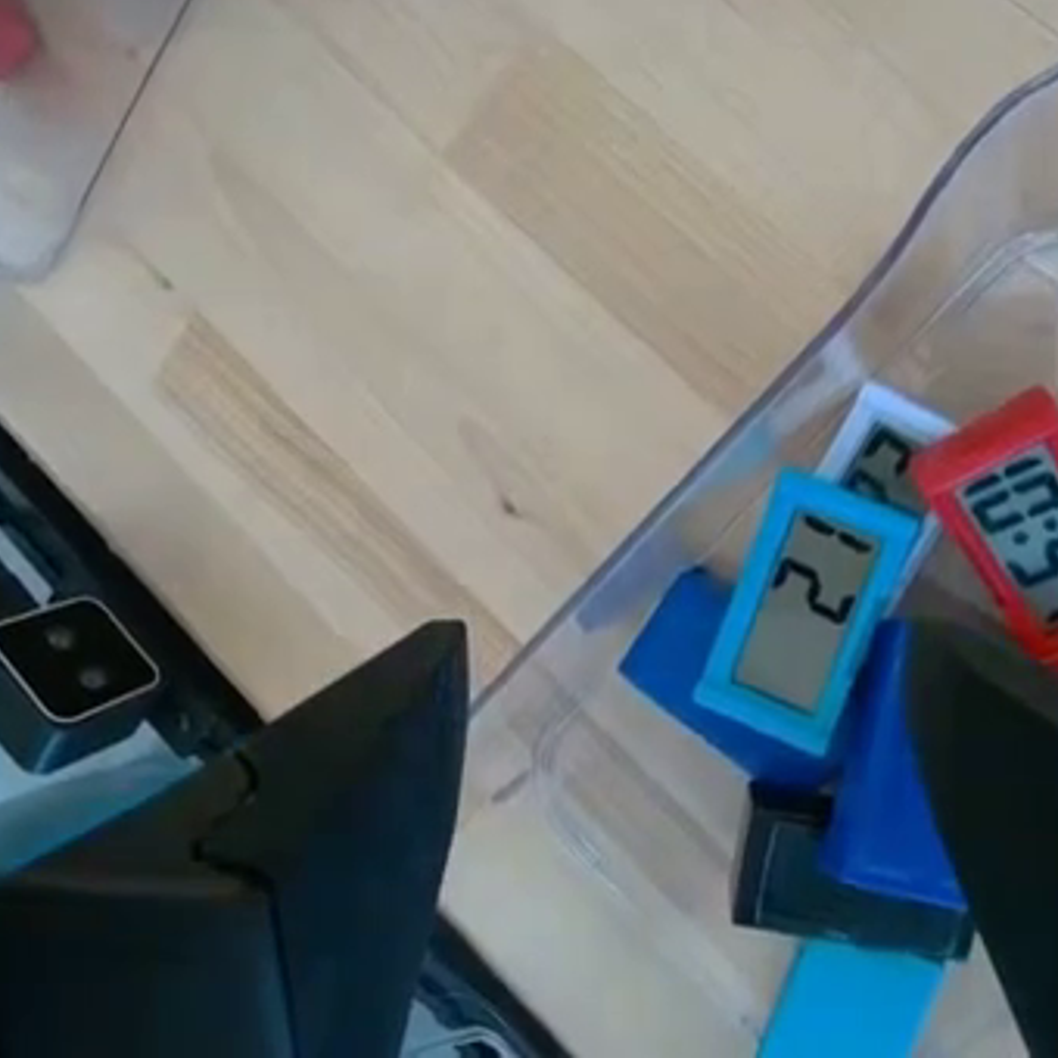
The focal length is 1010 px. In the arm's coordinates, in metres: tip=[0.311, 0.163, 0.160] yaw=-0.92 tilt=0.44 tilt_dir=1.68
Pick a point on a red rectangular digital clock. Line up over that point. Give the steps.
Red rectangular digital clock: pixel (1003, 477)
Going straight down, the gripper lands at: (873, 496)
Error right in the image ≈ 0.028 m
Error up in the image ≈ 0.006 m
Image right, in the arm's axes = (cos(yaw), sin(yaw)) = (cos(-0.92), sin(-0.92)) = (0.606, -0.796)
Image up, in the arm's axes = (-sin(yaw), cos(yaw)) = (0.796, 0.606)
Move = error right × image right + error up × image up = 0.028 × (0.606, -0.796) + 0.006 × (0.796, 0.606) = (0.022, -0.019) m
Target = tip + move = (0.311, 0.163) + (0.022, -0.019) = (0.333, 0.144) m
Distance to move = √(0.022² + (-0.019)²) = 0.029 m
Lined up to begin with (within 0.02 m)? 0.029 ≥ 0.02, so no
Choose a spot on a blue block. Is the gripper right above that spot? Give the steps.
Blue block: pixel (664, 658)
Going straight down, the gripper lands at: (873, 496)
Error right in the image ≈ -0.055 m
Error up in the image ≈ -0.050 m
Image right, in the arm's axes = (cos(yaw), sin(yaw)) = (cos(-0.92), sin(-0.92)) = (0.606, -0.796)
Image up, in the arm's axes = (-sin(yaw), cos(yaw)) = (0.796, 0.606)
Move = error right × image right + error up × image up = -0.055 × (0.606, -0.796) + (-0.050) × (0.796, 0.606) = (-0.073, 0.013) m
Target = tip + move = (0.311, 0.163) + (-0.073, 0.013) = (0.238, 0.176) m
Distance to move = √((-0.073)² + 0.013²) = 0.074 m
Lined up (within 0.02 m)? 0.074 ≥ 0.02, so no
